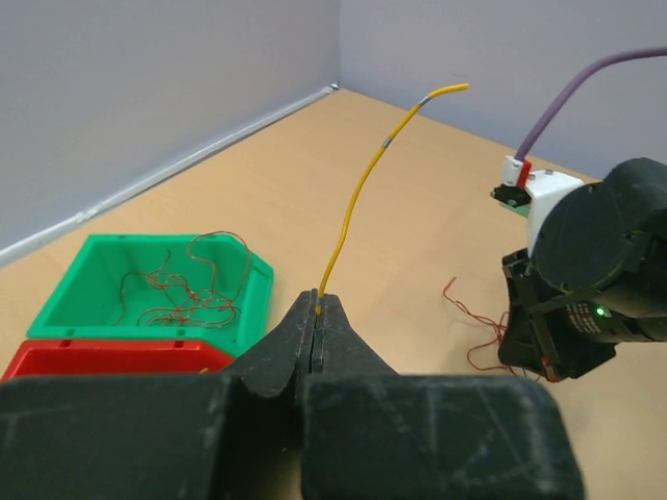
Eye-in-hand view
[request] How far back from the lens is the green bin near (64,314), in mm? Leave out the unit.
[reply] 354
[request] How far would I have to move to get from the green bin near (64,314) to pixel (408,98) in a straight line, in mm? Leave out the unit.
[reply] 658
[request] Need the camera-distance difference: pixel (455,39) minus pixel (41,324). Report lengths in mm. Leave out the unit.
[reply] 323
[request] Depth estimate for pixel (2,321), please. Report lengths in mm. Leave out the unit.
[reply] 423
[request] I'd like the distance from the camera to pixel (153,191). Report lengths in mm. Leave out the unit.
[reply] 583
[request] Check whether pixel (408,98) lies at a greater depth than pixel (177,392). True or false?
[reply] true
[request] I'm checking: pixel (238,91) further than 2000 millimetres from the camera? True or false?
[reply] false
